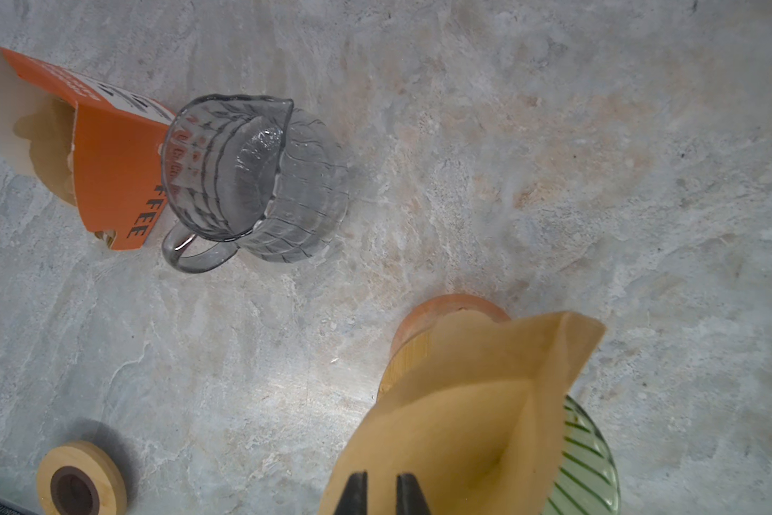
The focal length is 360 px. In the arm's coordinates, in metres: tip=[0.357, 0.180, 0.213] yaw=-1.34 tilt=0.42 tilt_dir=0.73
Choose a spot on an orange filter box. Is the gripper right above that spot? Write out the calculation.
Orange filter box: pixel (113, 152)
Where the gripper would land: (429, 329)
Error right in the image ~ -0.201 m
Error up in the image ~ 0.120 m
Image right, in the arm's axes = (cos(yaw), sin(yaw)) = (cos(-1.34), sin(-1.34)) = (0.229, -0.973)
Image up, in the arm's axes = (-sin(yaw), cos(yaw)) = (0.973, 0.229)
Move = error right * image right + error up * image up = -0.201 * (0.229, -0.973) + 0.120 * (0.973, 0.229) = (0.071, 0.223) m
Goal = tip + move = (0.357, 0.180) + (0.071, 0.223) = (0.428, 0.403) m
Length of the move = sqrt(0.071**2 + 0.223**2) = 0.234 m
Lined up (within 0.02 m)? 0.234 >= 0.02, so no
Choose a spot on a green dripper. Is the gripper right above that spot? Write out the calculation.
Green dripper: pixel (578, 501)
Where the gripper would land: (429, 329)
Error right in the image ~ 0.066 m
Error up in the image ~ -0.027 m
Image right, in the arm's axes = (cos(yaw), sin(yaw)) = (cos(-1.34), sin(-1.34)) = (0.229, -0.973)
Image up, in the arm's axes = (-sin(yaw), cos(yaw)) = (0.973, 0.229)
Move = error right * image right + error up * image up = 0.066 * (0.229, -0.973) + (-0.027) * (0.973, 0.229) = (-0.011, -0.070) m
Goal = tip + move = (0.357, 0.180) + (-0.011, -0.070) = (0.346, 0.110) m
Length of the move = sqrt((-0.011)**2 + (-0.070)**2) = 0.071 m
Lined up (within 0.02 m)? 0.071 >= 0.02, so no
